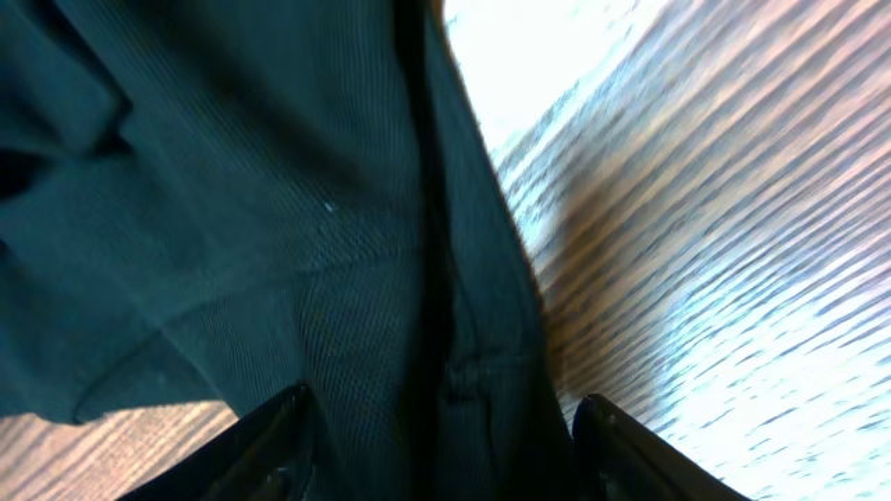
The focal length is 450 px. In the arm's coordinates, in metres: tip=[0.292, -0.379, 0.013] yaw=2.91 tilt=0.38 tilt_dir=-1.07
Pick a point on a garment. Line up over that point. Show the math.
Garment: at (258, 235)
Going straight down, the gripper lands at: (448, 402)
Error right in the image ≈ -0.039 m
Error up in the image ≈ 0.036 m
Image right, in the arm's axes = (cos(yaw), sin(yaw)) = (cos(2.91), sin(2.91)) = (-0.973, 0.230)
Image up, in the arm's axes = (-sin(yaw), cos(yaw)) = (-0.230, -0.973)
Move = error right × image right + error up × image up = -0.039 × (-0.973, 0.230) + 0.036 × (-0.230, -0.973) = (0.030, -0.044) m
Target = tip + move = (0.292, -0.379) + (0.030, -0.044) = (0.322, -0.423) m
Length of the move = √(0.030² + (-0.044)²) = 0.053 m
Lined up before moving (within 0.02 m)? 0.053 ≥ 0.02, so no
